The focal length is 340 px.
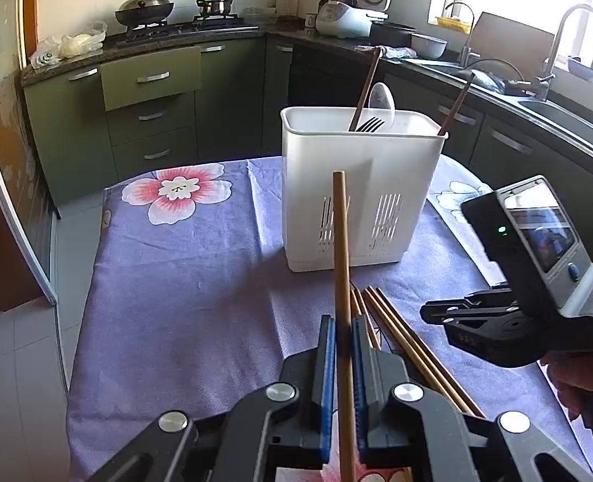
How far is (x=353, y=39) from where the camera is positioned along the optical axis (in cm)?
131.5

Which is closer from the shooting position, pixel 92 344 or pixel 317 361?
pixel 317 361

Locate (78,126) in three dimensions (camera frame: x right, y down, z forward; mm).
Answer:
(-1070, -542, 1338)

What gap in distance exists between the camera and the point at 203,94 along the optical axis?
1.596 metres

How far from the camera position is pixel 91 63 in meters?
1.189

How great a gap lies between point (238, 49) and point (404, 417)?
1822 mm

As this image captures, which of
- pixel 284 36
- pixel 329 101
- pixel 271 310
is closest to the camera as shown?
pixel 271 310

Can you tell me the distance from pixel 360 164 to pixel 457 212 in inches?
10.10

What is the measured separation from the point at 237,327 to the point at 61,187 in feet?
5.611

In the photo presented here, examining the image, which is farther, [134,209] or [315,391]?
[134,209]

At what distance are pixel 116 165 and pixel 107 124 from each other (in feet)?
0.779

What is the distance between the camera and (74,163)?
1441 mm

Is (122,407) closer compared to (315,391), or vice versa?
(315,391)

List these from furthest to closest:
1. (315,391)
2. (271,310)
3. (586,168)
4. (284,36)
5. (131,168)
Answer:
(131,168), (284,36), (586,168), (271,310), (315,391)

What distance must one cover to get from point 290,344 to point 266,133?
5.823ft

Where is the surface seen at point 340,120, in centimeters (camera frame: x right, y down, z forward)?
(3.9, -11.4, 30.7)

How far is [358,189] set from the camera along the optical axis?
0.970 feet

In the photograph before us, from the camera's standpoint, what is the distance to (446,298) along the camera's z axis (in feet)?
1.095

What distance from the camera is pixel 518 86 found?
0.931 meters

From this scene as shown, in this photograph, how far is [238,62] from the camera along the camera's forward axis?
1586mm

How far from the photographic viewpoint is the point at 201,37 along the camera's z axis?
1.404m

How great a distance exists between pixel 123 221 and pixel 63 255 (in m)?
1.305

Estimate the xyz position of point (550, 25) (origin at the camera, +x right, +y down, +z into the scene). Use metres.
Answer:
(1.024, -0.927, 0.914)
